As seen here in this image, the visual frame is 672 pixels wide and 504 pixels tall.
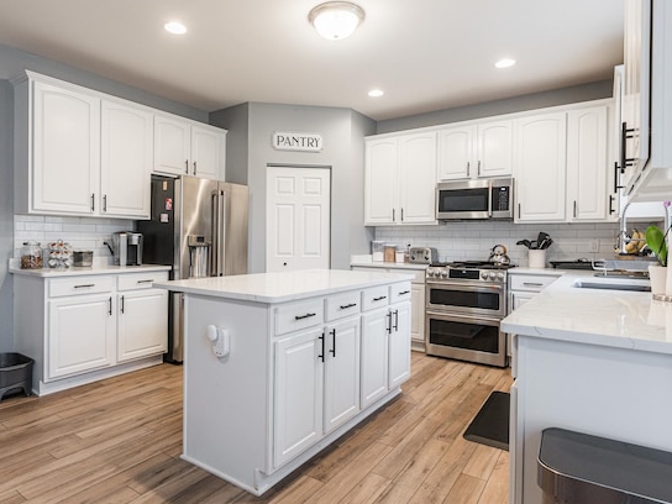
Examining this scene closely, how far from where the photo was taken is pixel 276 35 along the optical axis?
10.4ft

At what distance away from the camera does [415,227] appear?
16.8 ft

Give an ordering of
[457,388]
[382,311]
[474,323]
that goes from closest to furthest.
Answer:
[382,311] < [457,388] < [474,323]

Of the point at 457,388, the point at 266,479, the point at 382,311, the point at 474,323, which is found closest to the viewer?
the point at 266,479

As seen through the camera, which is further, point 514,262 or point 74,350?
point 514,262

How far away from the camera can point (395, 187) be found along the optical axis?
16.1ft

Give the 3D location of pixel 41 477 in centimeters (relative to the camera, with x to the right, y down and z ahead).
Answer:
(-145, 111, 199)

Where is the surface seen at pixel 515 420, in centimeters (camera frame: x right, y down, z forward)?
(57, 54, 135)

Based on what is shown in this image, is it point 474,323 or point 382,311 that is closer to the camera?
point 382,311

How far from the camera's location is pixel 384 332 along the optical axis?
2.84m

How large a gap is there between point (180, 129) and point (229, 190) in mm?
821

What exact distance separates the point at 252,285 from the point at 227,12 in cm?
197

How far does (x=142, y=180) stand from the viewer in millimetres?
3927

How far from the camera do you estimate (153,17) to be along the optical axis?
114 inches

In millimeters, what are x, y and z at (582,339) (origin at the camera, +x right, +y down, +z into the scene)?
(689, 244, 1187)

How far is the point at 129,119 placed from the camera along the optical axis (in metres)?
3.78

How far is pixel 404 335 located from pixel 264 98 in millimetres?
3005

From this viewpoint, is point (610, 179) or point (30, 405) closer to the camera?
point (30, 405)

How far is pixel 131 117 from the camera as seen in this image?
3.80 m

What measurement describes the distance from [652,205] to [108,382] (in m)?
4.70

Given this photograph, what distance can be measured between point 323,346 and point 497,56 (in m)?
2.88

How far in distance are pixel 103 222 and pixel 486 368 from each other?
392 cm

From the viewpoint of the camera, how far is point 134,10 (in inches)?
110
